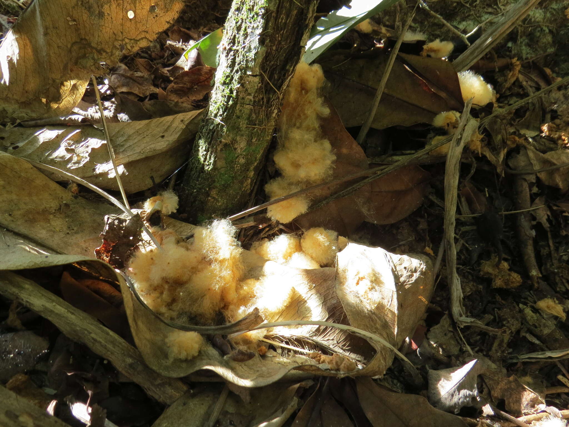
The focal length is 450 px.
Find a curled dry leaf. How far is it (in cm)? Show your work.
Location: (317, 298)
Edge pixels: (144, 354), (431, 288)
Apparent span = √((431 − 144)² + (354 − 288)²) = 294 px
Real span ≈ 14.9 cm
Distance from the camera = focal length × real span ÷ apparent span = 450 × 14.9 ÷ 294 = 22.8 cm
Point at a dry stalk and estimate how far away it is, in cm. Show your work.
Location: (451, 205)
Edge pixels: (454, 320), (466, 101)
Apparent span = √((466 − 454)² + (320 − 101)²) = 219 px
Real span ≈ 13.0 cm
Distance from the camera = focal length × real span ÷ apparent span = 450 × 13.0 ÷ 219 = 26.7 cm
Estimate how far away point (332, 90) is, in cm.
28.6
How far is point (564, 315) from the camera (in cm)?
26.9
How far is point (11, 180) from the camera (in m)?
0.234
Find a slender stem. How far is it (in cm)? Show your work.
Location: (95, 190)
Edge pixels: (12, 154), (161, 246)
Apparent span = √((161 − 12)² + (246 − 154)²) = 175 px
Real span ≈ 9.2 cm
Distance from the camera = focal length × real span ÷ apparent span = 450 × 9.2 ÷ 175 = 23.7 cm
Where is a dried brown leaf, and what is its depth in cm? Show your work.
Location: (399, 93)
Edge pixels: (331, 91), (459, 90)
Apparent span = √((459 − 331)² + (91 − 90)²) = 128 px
Real span ≈ 8.1 cm
Distance from the camera = focal length × real span ÷ apparent span = 450 × 8.1 ÷ 128 = 28.5 cm
